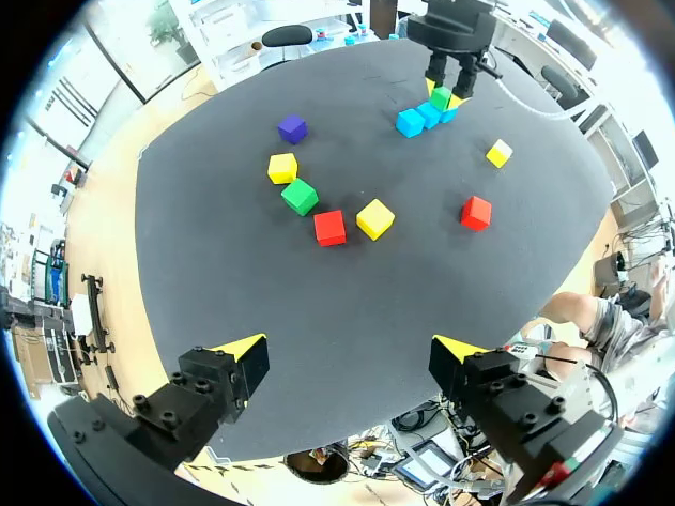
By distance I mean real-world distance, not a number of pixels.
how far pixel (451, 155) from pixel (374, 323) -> That's roughly 0.266 metres.
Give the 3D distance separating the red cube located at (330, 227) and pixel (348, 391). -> Around 0.189 metres.
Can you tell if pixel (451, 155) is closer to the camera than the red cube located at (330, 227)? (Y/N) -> N
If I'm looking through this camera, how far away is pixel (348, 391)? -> 0.227 metres, roughly.
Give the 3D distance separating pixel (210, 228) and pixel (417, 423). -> Approximately 0.856 metres.
